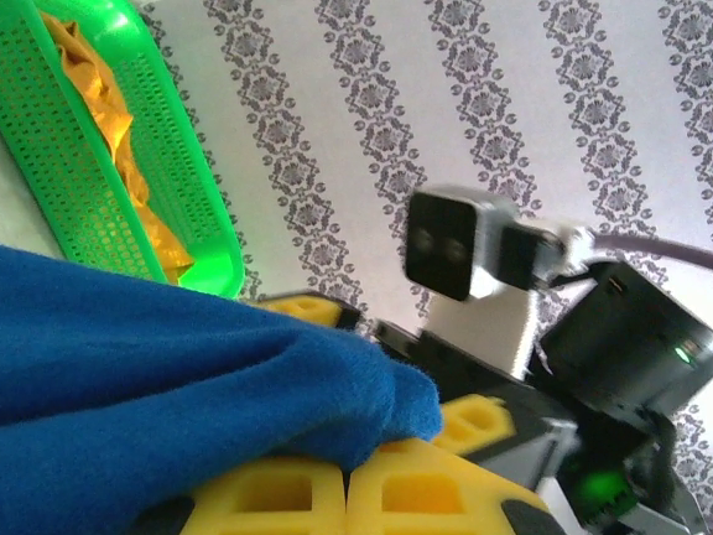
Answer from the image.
Report the point-to-point distance between the t-shirt at (x=116, y=390) and the basket at (x=79, y=178).
[A] 0.409m
[B] 0.201m
[C] 0.099m

[A] 0.409m

Work out how far the spot at (x=422, y=34) is from the spot at (x=191, y=266).
[A] 0.811m
[B] 0.428m
[C] 0.119m
[D] 0.226m

[B] 0.428m

At what distance from the camera does the spot at (x=183, y=36) appear?
[A] 0.367m
[B] 0.641m

[B] 0.641m

Could you check if the t-shirt at (x=116, y=390) is closer to the camera than 0.2m?
[A] Yes
[B] No

[A] Yes

Checking: how far is the spot at (x=422, y=34) from my camera right now?
[A] 1.226m
[B] 0.630m
[C] 2.388m
[D] 4.649m

[B] 0.630m

Of the basket at (x=79, y=178) and the spot at (x=688, y=425), which one is farther from the camera?
[A] the basket at (x=79, y=178)
[B] the spot at (x=688, y=425)

[B] the spot at (x=688, y=425)

Estimate how far from the lens the spot at (x=442, y=227) is.
[A] 0.199m
[B] 0.325m

[A] 0.199m

